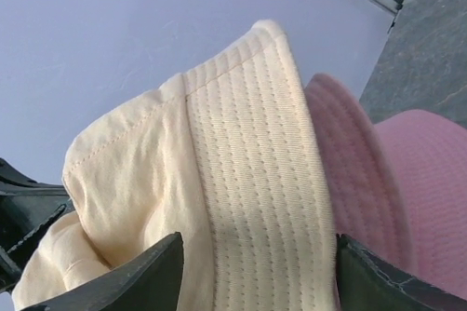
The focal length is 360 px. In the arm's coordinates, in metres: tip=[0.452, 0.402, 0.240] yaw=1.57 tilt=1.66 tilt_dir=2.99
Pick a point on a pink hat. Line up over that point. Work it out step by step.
Pink hat: pixel (458, 221)
Spot straight below the gripper: right of the picture
Error right in the picture ≈ 0.038 m (measured in the arm's xy plane; from this camera angle, the point appears left of the landing spot)
Error up in the picture ≈ 0.024 m
Picture right, in the arm's axes = (cos(yaw), sin(yaw)) = (cos(1.57), sin(1.57)) = (0.001, 1.000)
Picture up, in the arm's axes = (-sin(yaw), cos(yaw)) = (-1.000, 0.001)
Move = error right · picture right + error up · picture up = 0.038 · (0.001, 1.000) + 0.024 · (-1.000, 0.001) = (-0.024, 0.038) m
Target = tip + move = (0.452, 0.402) + (-0.024, 0.038) = (0.428, 0.440) m
Distance to move = √((-0.024)² + 0.038²) = 0.045 m
Lined up already (within 0.02 m)? 0.045 ≥ 0.02, so no
